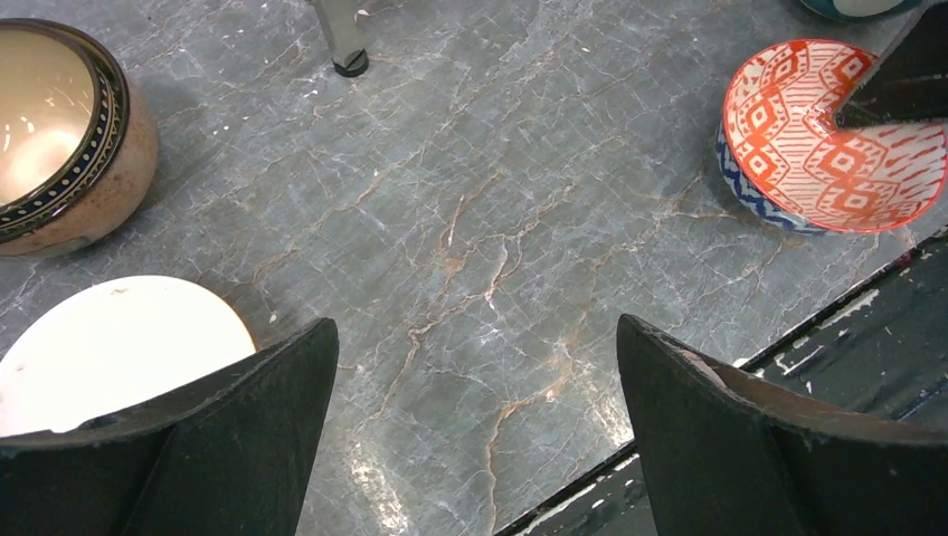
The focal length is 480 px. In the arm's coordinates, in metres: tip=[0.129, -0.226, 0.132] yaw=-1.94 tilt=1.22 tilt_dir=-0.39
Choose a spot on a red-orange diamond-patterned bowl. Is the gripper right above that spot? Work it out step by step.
Red-orange diamond-patterned bowl: at (858, 179)
Spot straight below the gripper: (469, 378)
Error right in the image ≈ 0.230 m
Error up in the image ≈ 0.112 m
Image right, in the arm's axes = (cos(yaw), sin(yaw)) = (cos(-1.94), sin(-1.94)) = (-0.361, -0.933)
Image up, in the arm's axes = (-sin(yaw), cos(yaw)) = (0.933, -0.361)
Move = error right × image right + error up × image up = 0.230 × (-0.361, -0.933) + 0.112 × (0.933, -0.361) = (0.021, -0.255) m
New position = tip + move = (0.129, -0.226) + (0.021, -0.255) = (0.150, -0.481) m
Distance to move = √(0.021² + (-0.255)²) = 0.256 m
Lined up (within 0.02 m)? 0.256 ≥ 0.02, so no
